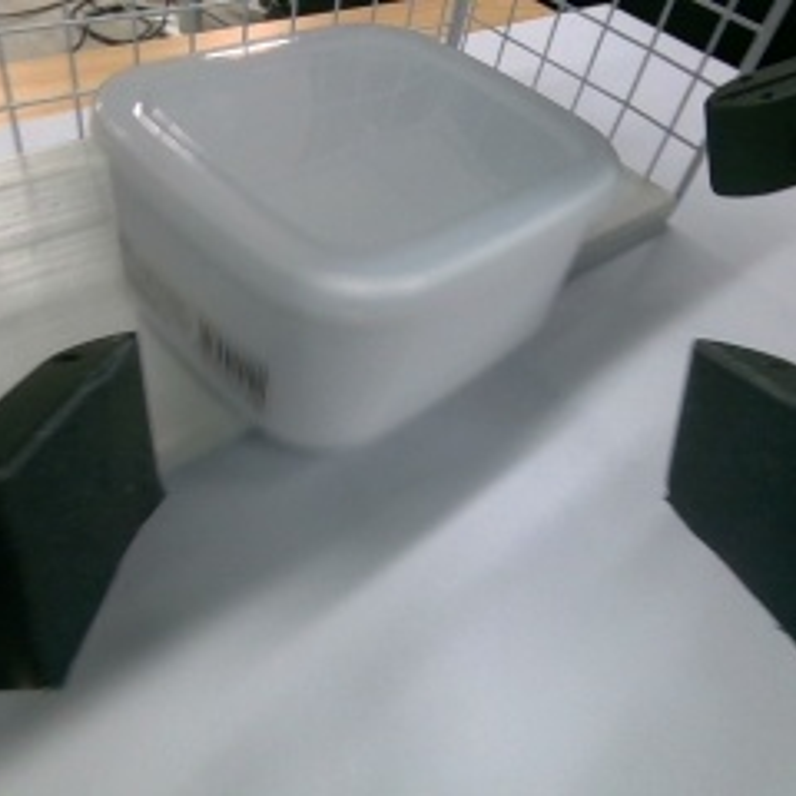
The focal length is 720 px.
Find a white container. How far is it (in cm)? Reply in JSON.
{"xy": [393, 250], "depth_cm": 15.7}
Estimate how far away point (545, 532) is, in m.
0.21
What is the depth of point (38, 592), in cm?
7.5
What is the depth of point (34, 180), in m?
0.26
